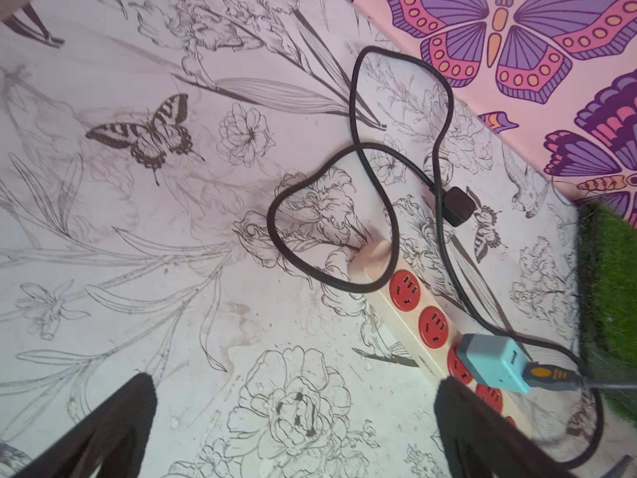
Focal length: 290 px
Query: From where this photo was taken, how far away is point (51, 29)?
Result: Approximately 22.0 cm
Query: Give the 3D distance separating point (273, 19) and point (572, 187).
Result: Approximately 55.4 cm
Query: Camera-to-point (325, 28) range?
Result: Approximately 35.5 cm
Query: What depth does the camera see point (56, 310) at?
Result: Approximately 19.0 cm
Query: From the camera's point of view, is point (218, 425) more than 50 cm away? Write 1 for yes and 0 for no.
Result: 0
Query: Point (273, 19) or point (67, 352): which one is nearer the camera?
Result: Point (67, 352)
